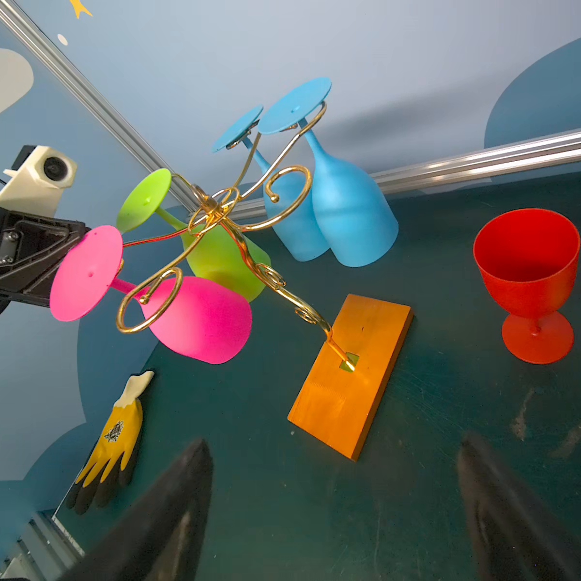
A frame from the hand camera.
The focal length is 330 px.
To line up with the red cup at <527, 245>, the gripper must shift right.
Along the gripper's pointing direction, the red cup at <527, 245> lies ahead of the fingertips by 25 centimeters.
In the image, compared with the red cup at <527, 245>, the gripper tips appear lower.
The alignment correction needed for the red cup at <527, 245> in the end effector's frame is 21 centimeters right and 4 centimeters down.
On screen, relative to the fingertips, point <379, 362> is higher.
